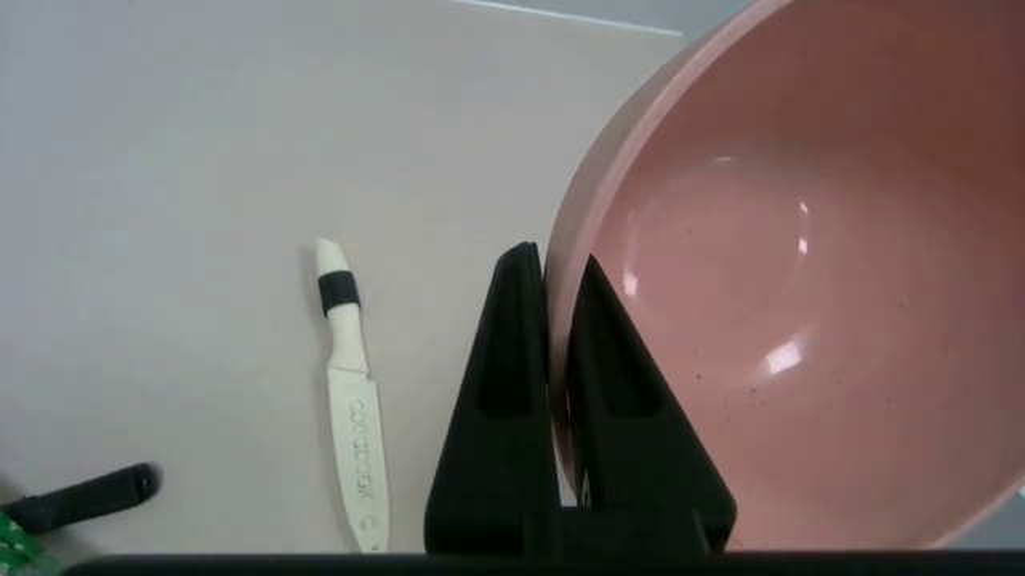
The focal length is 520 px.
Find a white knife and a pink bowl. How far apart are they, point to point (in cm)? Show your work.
White knife: at (348, 407), depth ≈ 28.8 cm
Pink bowl: at (801, 274), depth ≈ 15.7 cm
Gap across the image ≈ 19.1 cm
Depth gap = 28.8 − 15.7 = 13.1 cm
Straight-line distance = √(gap across the image² + depth gap²) = √(19.1² + 13.1²) = 23.2 cm
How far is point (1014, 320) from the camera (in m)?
0.136
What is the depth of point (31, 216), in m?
0.298
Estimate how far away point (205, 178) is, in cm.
35.8
